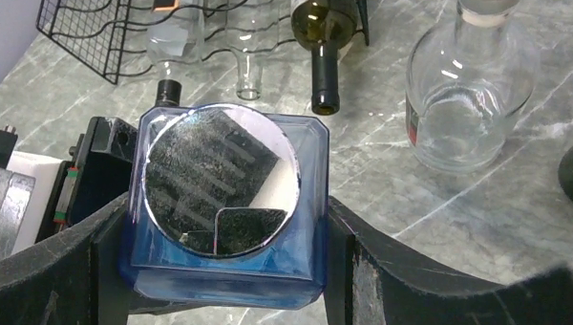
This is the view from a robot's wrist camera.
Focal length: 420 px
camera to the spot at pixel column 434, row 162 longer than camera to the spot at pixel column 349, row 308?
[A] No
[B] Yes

B

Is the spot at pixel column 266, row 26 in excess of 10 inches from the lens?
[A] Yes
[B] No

A

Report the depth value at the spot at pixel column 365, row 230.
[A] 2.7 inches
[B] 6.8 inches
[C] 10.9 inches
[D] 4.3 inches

D

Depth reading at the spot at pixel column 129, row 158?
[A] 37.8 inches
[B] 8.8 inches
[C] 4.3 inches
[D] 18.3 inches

B

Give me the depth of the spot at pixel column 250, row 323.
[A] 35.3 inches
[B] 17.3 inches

B

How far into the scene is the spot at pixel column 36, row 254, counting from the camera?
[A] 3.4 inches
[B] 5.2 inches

A

